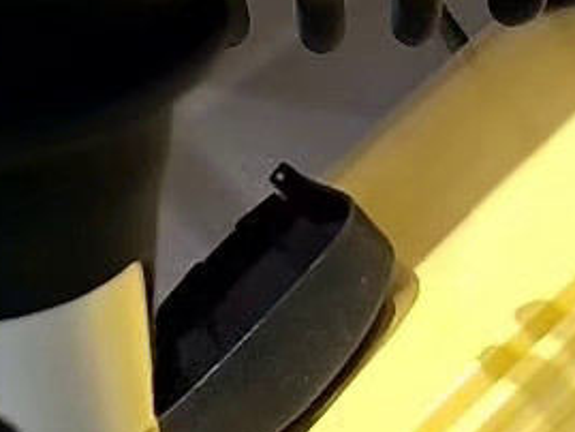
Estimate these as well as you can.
<question>checking depth order, point (261, 351) or point (520, 133) nearer the camera?
A: point (520, 133) B: point (261, 351)</question>
<answer>B</answer>
<question>between point (541, 103) and point (452, 379) which is further from camera
A: point (452, 379) B: point (541, 103)</question>
<answer>B</answer>
<question>I need to know: is point (420, 394) over 30 centimetres from the camera?
A: Yes B: No</question>
<answer>B</answer>
<question>What's the camera's distance to point (249, 428)?
A: 74.4 centimetres B: 14.7 centimetres C: 25.2 centimetres D: 43.3 centimetres</question>
<answer>C</answer>
<question>Depth reading at point (80, 309)?
A: 7.0 centimetres B: 3.6 centimetres</question>
<answer>A</answer>
<question>If you measured straight from point (420, 394) to point (541, 103) with a ruler, what would you get?
A: 7.8 centimetres B: 31.2 centimetres C: 12.4 centimetres D: 19.6 centimetres</question>
<answer>D</answer>
